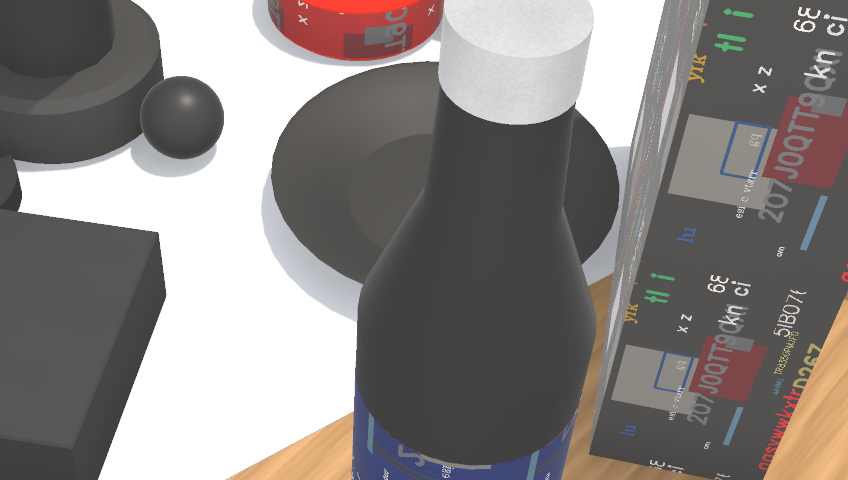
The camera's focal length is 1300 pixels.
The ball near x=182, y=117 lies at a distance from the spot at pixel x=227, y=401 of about 0.127 metres.
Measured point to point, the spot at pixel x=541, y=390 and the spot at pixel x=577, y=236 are 0.216 metres apart.
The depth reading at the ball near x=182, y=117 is 0.531 metres.
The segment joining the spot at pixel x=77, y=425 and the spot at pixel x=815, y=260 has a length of 0.233 metres.
